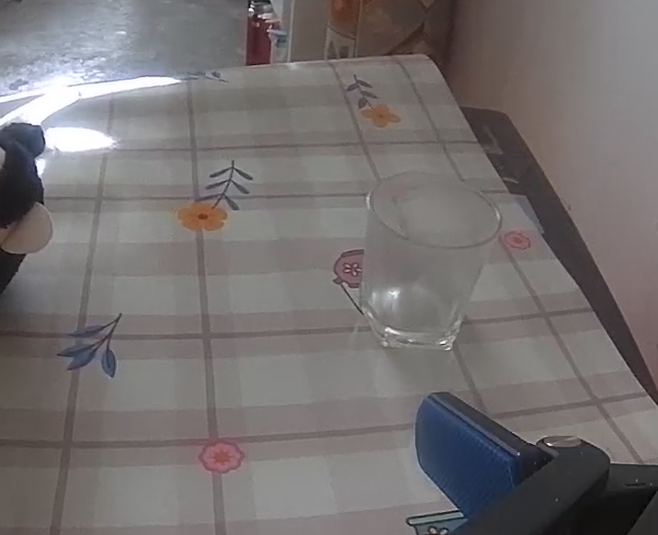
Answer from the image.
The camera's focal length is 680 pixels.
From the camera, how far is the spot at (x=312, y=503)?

about 0.289 metres

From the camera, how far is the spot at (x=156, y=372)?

about 0.347 metres

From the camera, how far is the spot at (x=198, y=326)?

about 0.379 metres

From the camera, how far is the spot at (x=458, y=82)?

about 1.069 metres

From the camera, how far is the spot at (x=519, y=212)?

about 0.512 metres

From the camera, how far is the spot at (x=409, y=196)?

about 0.381 metres

